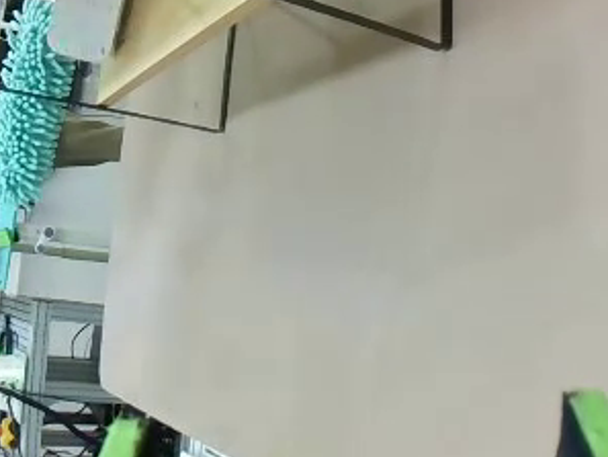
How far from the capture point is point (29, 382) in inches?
89.59

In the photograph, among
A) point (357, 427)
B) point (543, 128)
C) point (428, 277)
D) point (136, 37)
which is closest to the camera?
point (543, 128)

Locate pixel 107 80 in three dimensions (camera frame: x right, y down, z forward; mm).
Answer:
(-215, -161, 777)

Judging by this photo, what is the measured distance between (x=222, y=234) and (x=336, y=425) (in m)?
0.314

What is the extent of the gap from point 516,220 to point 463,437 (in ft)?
0.511

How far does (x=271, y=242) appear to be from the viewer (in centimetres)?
76.4

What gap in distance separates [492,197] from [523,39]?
4.48 inches

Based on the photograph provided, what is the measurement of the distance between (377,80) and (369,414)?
0.938ft

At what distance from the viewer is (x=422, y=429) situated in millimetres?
533

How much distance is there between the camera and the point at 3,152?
918 mm

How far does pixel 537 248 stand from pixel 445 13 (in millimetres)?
215

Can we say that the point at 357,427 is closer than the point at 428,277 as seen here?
No

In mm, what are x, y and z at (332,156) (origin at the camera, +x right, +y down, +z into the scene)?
(27, -67, 684)

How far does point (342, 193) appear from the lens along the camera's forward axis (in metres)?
0.664

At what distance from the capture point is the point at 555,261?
17.70 inches

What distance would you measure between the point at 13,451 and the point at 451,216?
7.534ft

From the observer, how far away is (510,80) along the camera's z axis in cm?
50.1

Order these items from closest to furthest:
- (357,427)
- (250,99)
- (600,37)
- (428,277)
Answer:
(600,37) → (428,277) → (357,427) → (250,99)

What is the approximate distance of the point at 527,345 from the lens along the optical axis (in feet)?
1.514

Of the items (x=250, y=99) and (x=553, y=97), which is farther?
(x=250, y=99)

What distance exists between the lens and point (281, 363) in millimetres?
713

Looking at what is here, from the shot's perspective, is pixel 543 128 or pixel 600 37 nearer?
pixel 600 37

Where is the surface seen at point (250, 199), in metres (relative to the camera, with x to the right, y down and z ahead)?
(-0.059, -0.032, 0.812)
